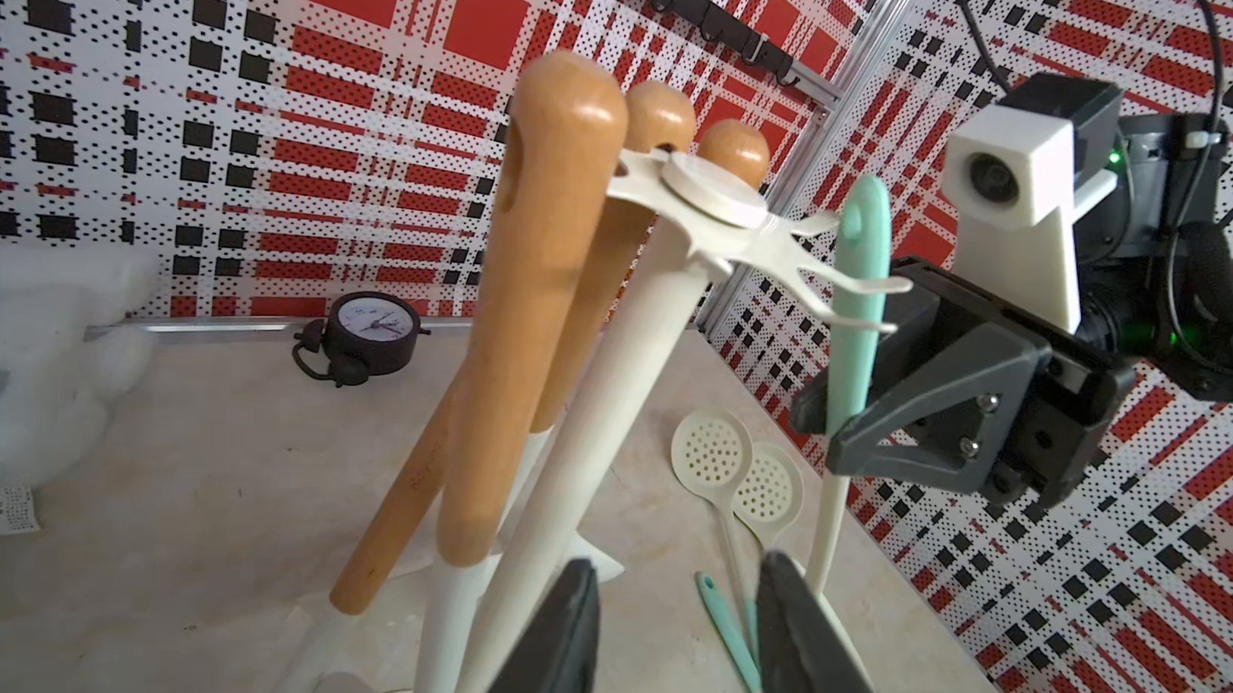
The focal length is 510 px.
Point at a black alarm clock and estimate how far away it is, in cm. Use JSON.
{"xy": [365, 336], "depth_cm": 53.5}
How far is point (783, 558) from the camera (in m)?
0.091
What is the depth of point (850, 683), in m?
0.064
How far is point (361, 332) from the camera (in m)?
0.537
